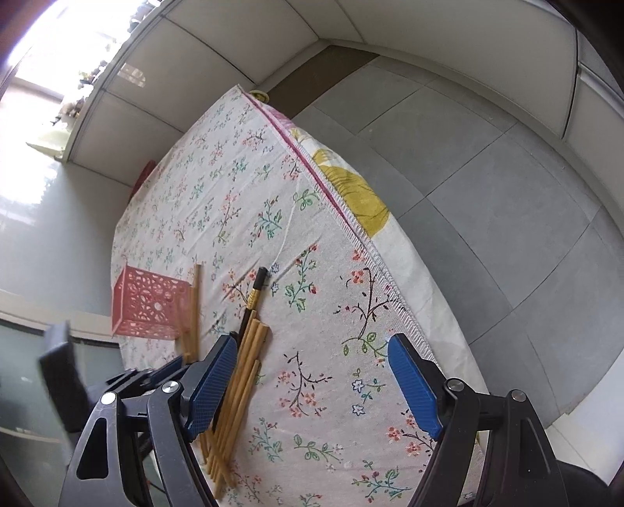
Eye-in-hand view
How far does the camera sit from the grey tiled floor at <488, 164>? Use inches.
14.9 inches.
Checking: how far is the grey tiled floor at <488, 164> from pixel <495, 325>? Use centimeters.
It comes to 33.8 centimeters.
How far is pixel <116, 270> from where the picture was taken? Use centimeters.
Pixel <116, 270> sits about 52.0 centimeters away.
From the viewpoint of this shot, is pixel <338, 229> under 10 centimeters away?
No
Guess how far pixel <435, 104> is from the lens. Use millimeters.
Depth: 464 millimeters.
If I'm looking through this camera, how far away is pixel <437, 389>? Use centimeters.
It's about 6.9 centimeters away.
